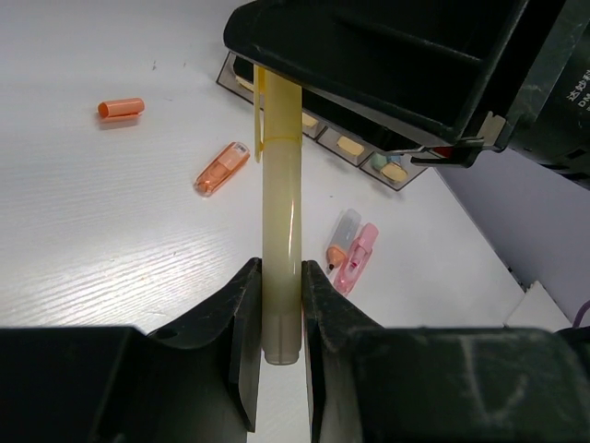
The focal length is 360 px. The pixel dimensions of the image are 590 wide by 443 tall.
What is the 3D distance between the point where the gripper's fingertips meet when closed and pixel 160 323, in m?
0.18

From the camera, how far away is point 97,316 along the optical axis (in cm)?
26.2

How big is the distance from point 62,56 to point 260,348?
0.41 meters

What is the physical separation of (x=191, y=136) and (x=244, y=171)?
70mm

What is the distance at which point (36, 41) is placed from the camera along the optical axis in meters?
0.35

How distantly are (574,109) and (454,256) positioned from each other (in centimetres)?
46.4

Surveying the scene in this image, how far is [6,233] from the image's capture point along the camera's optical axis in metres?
0.26

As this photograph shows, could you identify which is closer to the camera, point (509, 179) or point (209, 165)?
point (209, 165)

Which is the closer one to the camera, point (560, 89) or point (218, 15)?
point (560, 89)

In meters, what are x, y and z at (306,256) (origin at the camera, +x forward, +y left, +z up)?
(0.398, -0.010, -0.032)

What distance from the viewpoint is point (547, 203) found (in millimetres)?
616

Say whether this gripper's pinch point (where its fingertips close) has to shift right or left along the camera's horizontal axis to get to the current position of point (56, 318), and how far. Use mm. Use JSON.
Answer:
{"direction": "left", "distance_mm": 161}

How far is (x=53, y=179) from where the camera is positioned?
29.4cm

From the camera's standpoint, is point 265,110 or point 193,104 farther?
point 193,104

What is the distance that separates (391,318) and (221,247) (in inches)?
8.41

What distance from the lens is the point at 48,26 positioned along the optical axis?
37.2 cm

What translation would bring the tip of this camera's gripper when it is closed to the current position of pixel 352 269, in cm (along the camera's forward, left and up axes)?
(26.3, -6.9, -3.3)

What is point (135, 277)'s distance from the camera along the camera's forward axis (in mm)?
290

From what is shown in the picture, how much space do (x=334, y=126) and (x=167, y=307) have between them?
208mm

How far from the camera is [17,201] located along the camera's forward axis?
0.892 feet

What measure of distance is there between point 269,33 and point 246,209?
28.2 centimetres

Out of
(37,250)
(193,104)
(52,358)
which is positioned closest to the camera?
(52,358)

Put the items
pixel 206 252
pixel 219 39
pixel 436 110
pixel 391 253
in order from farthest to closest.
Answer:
pixel 219 39
pixel 391 253
pixel 206 252
pixel 436 110

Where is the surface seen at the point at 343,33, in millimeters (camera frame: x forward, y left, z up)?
(112, -14, 60)

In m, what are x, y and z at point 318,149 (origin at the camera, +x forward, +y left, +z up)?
(0.513, -0.030, 0.110)

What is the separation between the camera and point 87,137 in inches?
13.02

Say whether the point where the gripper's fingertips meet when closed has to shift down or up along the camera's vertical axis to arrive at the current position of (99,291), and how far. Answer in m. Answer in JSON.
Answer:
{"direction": "down", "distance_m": 0.032}
